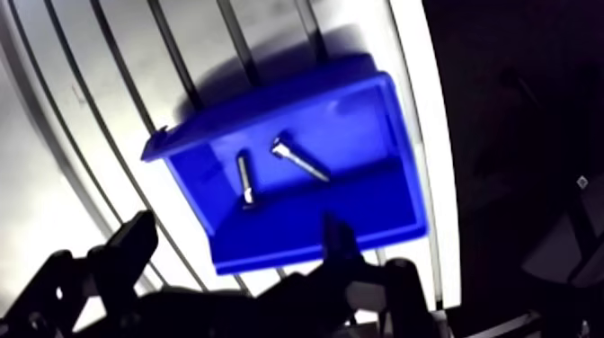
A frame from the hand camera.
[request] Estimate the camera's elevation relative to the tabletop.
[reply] 0.230 metres
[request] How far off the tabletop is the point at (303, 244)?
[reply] 0.064 metres
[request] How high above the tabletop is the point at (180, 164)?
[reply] 0.033 metres
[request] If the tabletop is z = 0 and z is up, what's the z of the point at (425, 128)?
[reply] 0.000 metres
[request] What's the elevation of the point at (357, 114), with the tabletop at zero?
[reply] 0.000 metres
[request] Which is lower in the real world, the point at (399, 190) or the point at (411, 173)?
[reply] The point at (399, 190)
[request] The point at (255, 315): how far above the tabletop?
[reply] 0.178 metres
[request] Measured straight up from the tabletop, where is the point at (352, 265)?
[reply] 0.144 metres
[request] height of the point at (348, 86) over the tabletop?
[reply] 0.073 metres
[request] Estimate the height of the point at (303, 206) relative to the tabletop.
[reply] 0.026 metres
